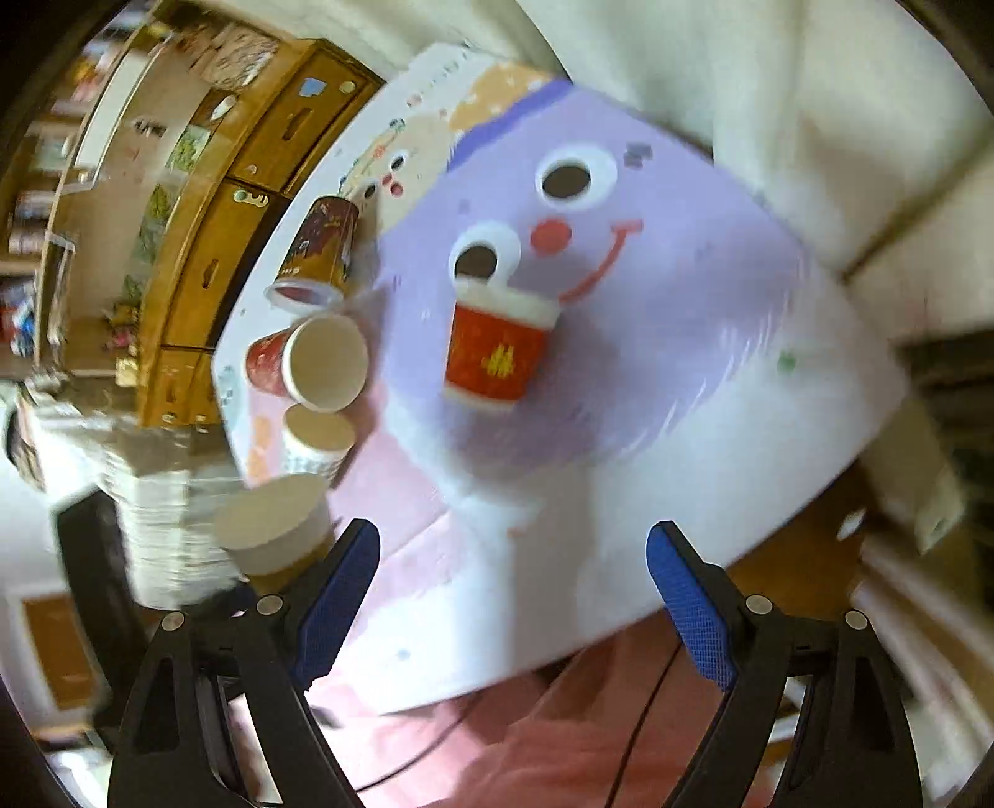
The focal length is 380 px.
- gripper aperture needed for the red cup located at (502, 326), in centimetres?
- 5.7 centimetres
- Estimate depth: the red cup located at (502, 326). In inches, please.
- Roughly 8.4 inches.
